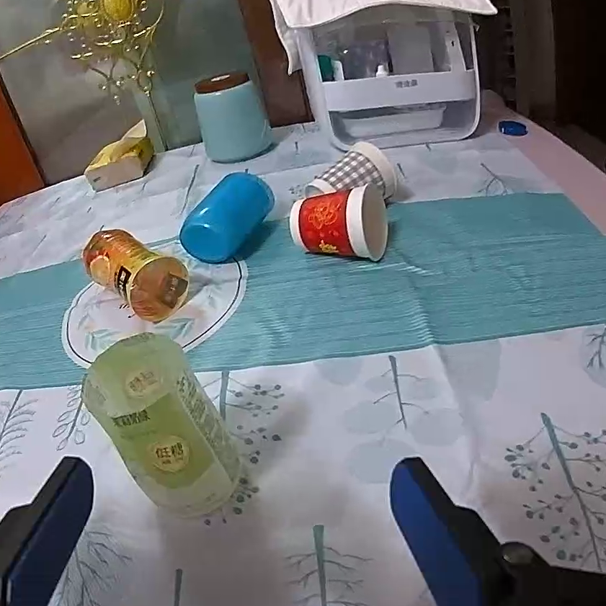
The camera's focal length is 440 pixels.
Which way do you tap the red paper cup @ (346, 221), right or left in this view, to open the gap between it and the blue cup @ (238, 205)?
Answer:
right
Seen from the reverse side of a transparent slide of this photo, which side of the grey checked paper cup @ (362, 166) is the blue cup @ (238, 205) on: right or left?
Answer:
right
